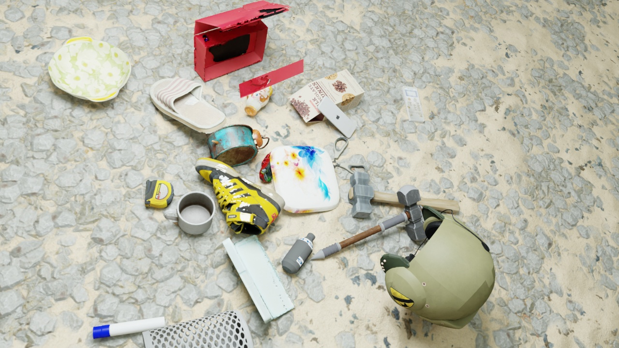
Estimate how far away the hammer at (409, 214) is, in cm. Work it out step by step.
Opposite edges: (311, 257), (425, 237)
Actual span parallel to the image plane ≈ 29.2 cm
Apparent span = sqrt((425 - 311)^2 + (257 - 237)^2) = 116 px
Focal length ≈ 440 px
Depth = focal length * actual span / apparent span = 440 * 29.2 / 116 = 110.8 cm
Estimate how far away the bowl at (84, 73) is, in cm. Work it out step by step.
Opposite edges: (48, 69), (131, 69)
Actual span parallel to the image plane ≈ 21.4 cm
Apparent span = 131 - 48 = 83 px
Depth = focal length * actual span / apparent span = 440 * 21.4 / 83 = 113.4 cm
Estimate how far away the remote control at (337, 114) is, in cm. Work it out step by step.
Opposite edges: (320, 101), (353, 132)
Actual span parallel to the image plane ≈ 12.7 cm
Apparent span = sqrt((353 - 320)^2 + (132 - 101)^2) = 45 px
Depth = focal length * actual span / apparent span = 440 * 12.7 / 45 = 124.2 cm
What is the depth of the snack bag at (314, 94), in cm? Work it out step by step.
Opposite edges: (295, 109), (359, 84)
Actual span parallel to the image plane ≈ 20.0 cm
Apparent span = sqrt((359 - 295)^2 + (109 - 84)^2) = 69 px
Depth = focal length * actual span / apparent span = 440 * 20.0 / 69 = 127.5 cm
